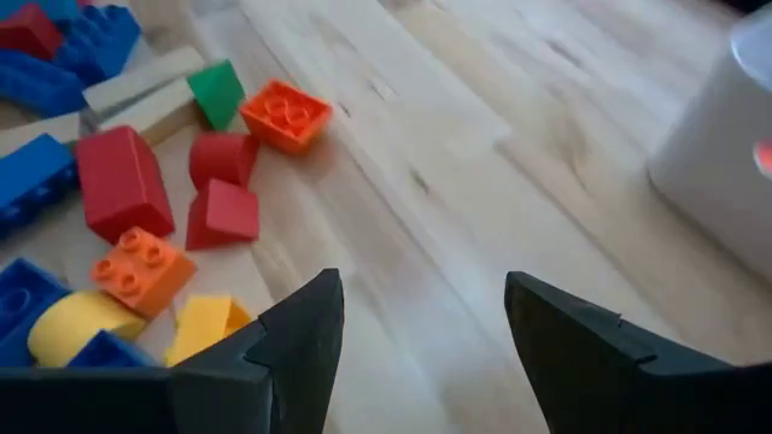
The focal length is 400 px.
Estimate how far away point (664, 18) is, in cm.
30.2
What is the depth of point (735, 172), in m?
0.18
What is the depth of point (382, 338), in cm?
18.5
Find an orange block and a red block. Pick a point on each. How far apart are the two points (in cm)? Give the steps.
Orange block: pixel (142, 271), depth ≈ 18.4 cm
Red block: pixel (122, 182), depth ≈ 19.8 cm
Offset in the image plane ≈ 4.7 cm
Depth offset = 19.8 - 18.4 = 1.4 cm
Straight-line distance = sqrt(offset in the image plane^2 + depth offset^2) = sqrt(4.7^2 + 1.4^2) = 4.9 cm
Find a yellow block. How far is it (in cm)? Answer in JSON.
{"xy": [87, 312], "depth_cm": 17.4}
